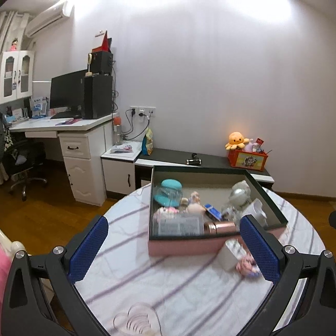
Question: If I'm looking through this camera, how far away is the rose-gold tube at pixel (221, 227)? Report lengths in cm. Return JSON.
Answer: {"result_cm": 25.1}

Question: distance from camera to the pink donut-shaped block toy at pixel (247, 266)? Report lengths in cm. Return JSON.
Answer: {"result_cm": 20.2}

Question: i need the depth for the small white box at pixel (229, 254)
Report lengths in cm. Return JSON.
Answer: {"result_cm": 21.1}

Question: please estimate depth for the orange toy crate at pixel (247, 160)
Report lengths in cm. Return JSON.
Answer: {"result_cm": 122.8}

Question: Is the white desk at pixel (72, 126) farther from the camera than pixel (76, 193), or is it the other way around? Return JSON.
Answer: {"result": "pixel (76, 193)"}

